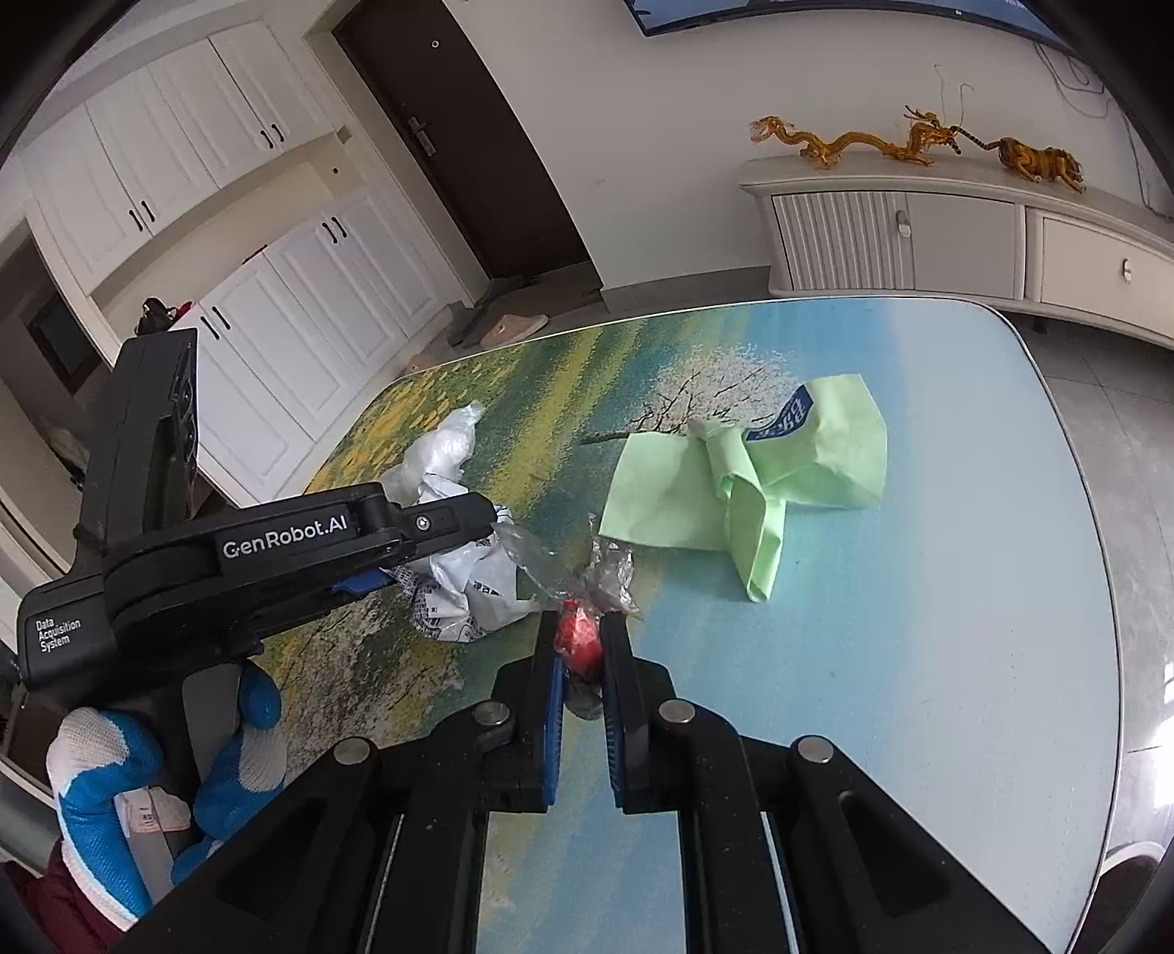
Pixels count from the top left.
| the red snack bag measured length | 0.7 in |
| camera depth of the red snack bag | 4.2 in |
